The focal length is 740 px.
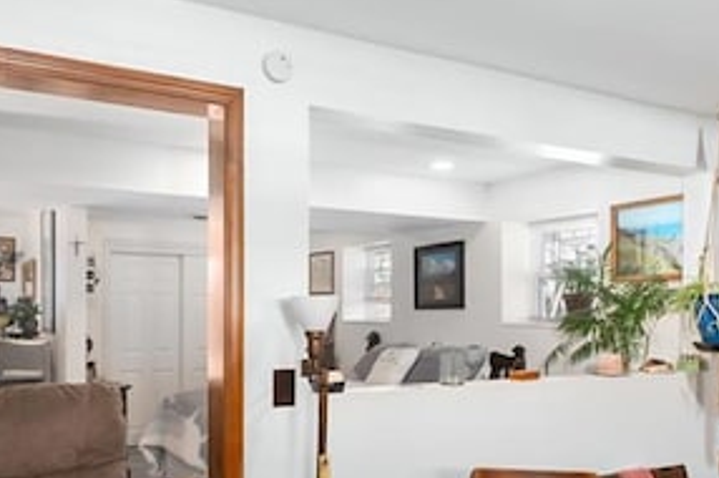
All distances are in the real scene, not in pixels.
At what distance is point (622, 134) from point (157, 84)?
2.14 m

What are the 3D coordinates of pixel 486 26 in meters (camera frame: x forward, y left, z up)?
(2.68, -0.45, 0.74)

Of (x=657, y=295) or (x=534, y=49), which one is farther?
(x=657, y=295)

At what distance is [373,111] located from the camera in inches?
111

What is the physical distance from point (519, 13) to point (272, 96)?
0.88m

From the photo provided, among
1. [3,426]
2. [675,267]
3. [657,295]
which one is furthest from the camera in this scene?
[675,267]

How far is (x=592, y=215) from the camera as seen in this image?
17.4ft

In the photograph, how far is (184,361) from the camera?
7045mm

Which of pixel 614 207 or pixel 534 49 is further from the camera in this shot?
pixel 614 207

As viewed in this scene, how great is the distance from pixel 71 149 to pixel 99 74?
7.90 feet

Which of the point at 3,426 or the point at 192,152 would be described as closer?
the point at 3,426

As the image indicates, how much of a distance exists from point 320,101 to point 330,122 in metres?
0.18

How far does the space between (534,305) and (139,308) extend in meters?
3.59

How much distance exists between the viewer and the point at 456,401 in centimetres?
289

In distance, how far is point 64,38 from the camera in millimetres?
2343

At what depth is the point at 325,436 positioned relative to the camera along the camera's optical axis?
2.37 metres

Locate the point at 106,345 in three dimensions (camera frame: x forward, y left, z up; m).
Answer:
(6.69, 2.29, -0.99)

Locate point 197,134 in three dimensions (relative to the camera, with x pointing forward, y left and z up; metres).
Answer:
(4.45, 0.95, 0.60)

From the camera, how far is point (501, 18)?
8.59ft

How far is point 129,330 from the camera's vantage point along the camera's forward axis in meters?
6.82

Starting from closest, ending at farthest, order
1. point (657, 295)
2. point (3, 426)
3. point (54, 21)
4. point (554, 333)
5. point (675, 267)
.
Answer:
point (54, 21), point (3, 426), point (657, 295), point (675, 267), point (554, 333)

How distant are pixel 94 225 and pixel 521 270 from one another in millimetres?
3786

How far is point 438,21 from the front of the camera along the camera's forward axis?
2648 mm
